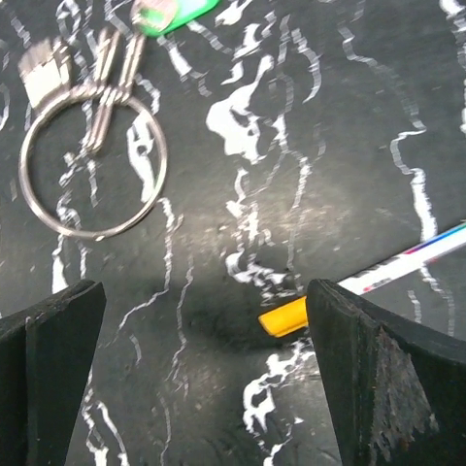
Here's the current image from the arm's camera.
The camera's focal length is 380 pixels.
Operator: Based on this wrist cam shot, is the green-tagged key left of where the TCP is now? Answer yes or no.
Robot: Yes
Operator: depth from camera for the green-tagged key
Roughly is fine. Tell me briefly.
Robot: About 8 inches.
